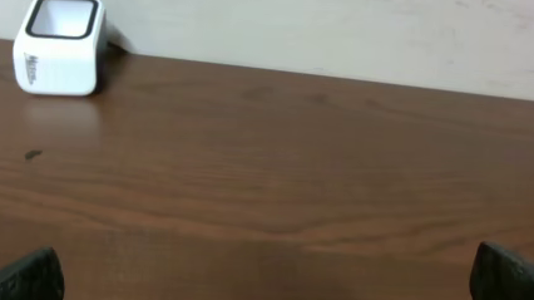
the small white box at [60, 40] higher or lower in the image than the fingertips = higher
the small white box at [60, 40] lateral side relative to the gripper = left
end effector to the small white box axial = 380 millimeters
